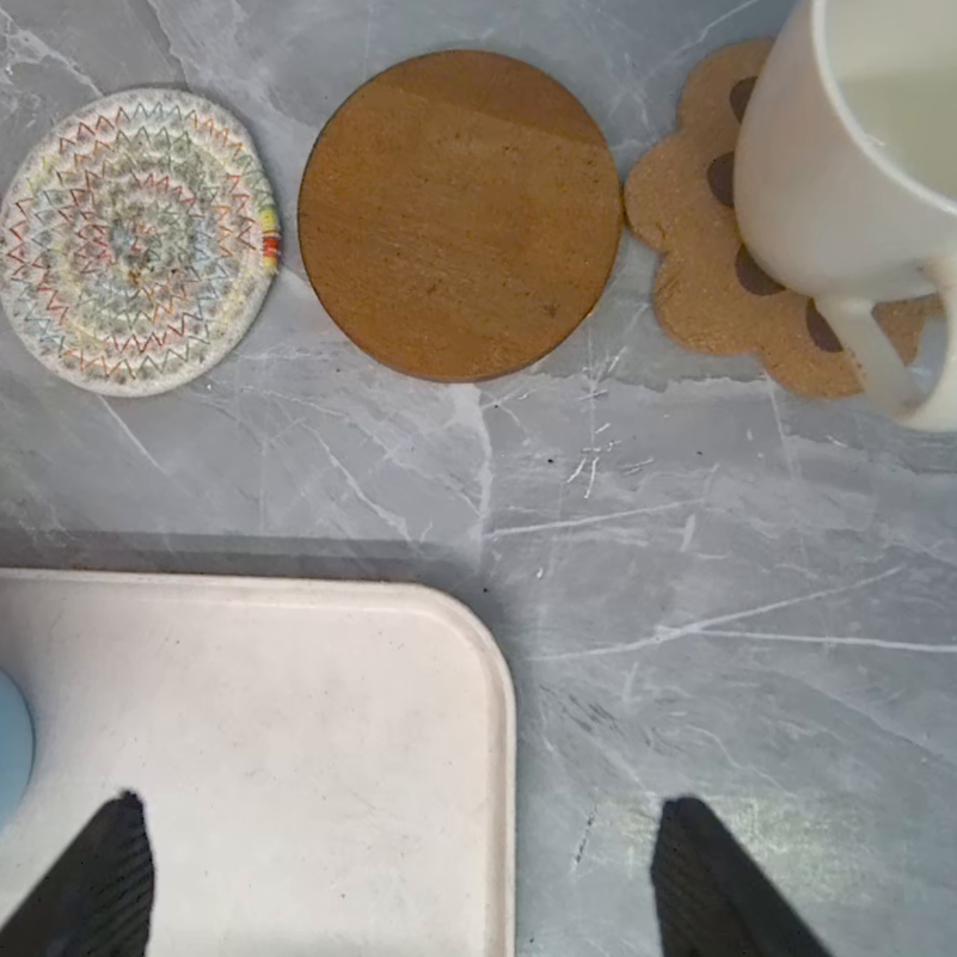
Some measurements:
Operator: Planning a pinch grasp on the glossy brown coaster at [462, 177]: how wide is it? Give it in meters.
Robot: 0.109 meters.
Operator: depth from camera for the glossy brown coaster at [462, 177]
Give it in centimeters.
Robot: 27.5 centimeters.
